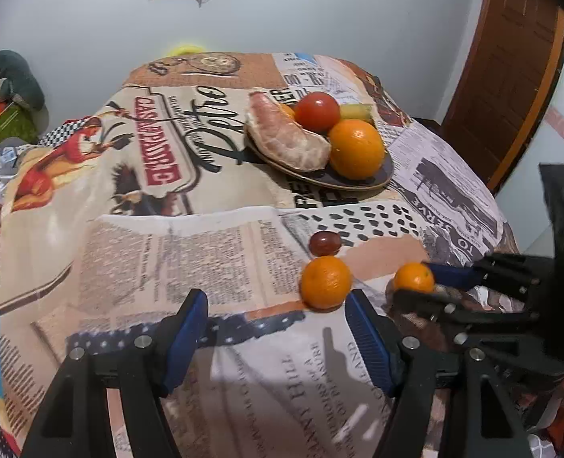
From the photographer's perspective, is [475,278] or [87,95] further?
[87,95]

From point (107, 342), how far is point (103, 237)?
94 mm

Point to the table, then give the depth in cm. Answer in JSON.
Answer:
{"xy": [156, 251], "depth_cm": 18.0}

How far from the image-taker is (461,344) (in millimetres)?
93

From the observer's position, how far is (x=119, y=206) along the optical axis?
7.79 inches

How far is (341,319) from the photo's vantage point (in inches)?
6.61

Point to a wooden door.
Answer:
(516, 72)

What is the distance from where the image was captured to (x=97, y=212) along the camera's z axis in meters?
0.19

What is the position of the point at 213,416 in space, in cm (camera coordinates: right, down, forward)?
(-3.9, 10.7, 10.7)

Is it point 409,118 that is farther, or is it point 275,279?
point 409,118

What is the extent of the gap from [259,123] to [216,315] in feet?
0.58

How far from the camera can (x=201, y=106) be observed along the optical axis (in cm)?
36.2

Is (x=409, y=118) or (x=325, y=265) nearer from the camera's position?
(x=325, y=265)

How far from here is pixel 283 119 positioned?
223mm

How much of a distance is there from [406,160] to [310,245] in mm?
232

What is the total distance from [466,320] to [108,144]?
15.48 inches

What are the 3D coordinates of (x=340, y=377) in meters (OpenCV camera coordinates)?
(0.038, 0.096, 0.134)

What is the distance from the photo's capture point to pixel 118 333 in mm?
133

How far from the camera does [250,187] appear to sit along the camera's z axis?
23.9 cm
